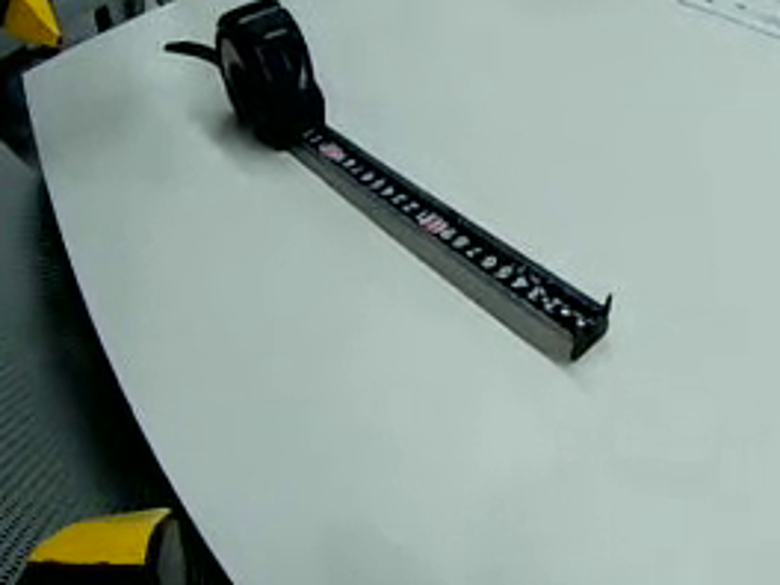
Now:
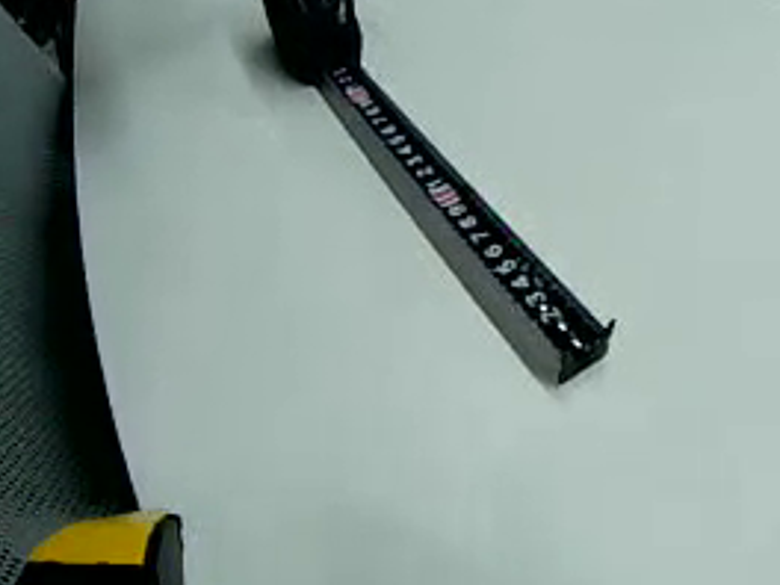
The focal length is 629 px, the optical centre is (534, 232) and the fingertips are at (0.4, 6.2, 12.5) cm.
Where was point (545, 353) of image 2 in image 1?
[554, 336]
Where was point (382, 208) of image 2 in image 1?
[373, 244]
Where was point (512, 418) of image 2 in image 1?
[526, 403]
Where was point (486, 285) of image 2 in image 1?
[488, 290]
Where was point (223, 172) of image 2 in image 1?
[218, 234]
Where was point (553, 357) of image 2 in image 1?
[564, 338]
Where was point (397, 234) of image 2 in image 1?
[392, 263]
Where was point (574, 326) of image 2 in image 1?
[576, 309]
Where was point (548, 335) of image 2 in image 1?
[555, 320]
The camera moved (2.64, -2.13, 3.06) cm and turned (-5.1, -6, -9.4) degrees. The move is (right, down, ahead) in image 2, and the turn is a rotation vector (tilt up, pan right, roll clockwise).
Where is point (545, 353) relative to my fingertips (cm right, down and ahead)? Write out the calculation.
Same point in image 1: (554, 336)
Lens distortion: small
Without the rotation = (554, 336) rotated by (5.1, 6, 9.4) degrees = (607, 287)
Shift in y = 287 - 353 = -66 px
Pixels from centre = 287 - 232 = 55 px
Depth = (focal length * move down - pixels from centre * move ahead) / shift = (629 * (-2.13) - 55 * 3.06) / (-66) = (-1339.77 - 168.3) / (-66) = -1508.07 / (-66) = 22.8 cm
Right of the camera = (x - centre x) * depth / focal length = (545 - 534) * 22.8 / 629 = 0.4 cm
Down from the camera = (y - centre y) * depth / focal length = (353 - 232) * 22.8 / 629 = 4.4 cm
From the fingertips = (right, down, depth) - fingertips = (0.4, 4.4, 22.8) - (0.4, 6.2, 12.5) = (0.0, -1.8, 10.3) cm
Would the fingertips close on that exact spot? no
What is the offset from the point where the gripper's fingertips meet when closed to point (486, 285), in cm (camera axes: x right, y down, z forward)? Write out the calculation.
Same point in image 1: (488, 290)
Lens distortion: small
Without the rotation = (488, 290) rotated by (5.1, 6, 9.4) degrees = (550, 231)
Shift in x = 550 - 486 = 64 px
Pixels from centre = 550 - 534 = 16 px
Depth = (focal length * move right - pixels from centre * move ahead) / shift = (629 * 2.64 - 16 * 3.06) / 64 = (1660.56 - 48.96) / 64 = 1611.6 / 64 = 25.2 cm
Right of the camera = (x - centre x) * depth / focal length = (486 - 534) * 25.2 / 629 = -1.9 cm
Down from the camera = (y - centre y) * depth / focal length = (285 - 232) * 25.2 / 629 = 2.1 cm
From the fingertips = (right, down, depth) - fingertips = (-1.9, 2.1, 25.2) - (0.4, 6.2, 12.5) = (-2.3, -4.1, 12.7) cm
Would the fingertips close on that exact spot? no
